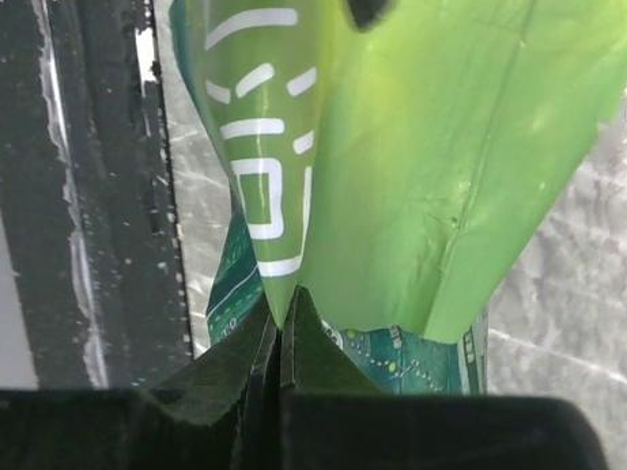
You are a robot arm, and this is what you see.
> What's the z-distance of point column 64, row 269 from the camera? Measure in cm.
roughly 34.2 cm
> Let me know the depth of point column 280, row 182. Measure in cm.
roughly 10.6 cm
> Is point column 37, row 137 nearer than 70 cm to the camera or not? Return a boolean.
true
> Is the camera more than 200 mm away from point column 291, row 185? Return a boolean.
false
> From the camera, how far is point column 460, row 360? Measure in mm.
roughly 170 mm
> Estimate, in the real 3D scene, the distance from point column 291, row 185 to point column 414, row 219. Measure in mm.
roughly 60 mm
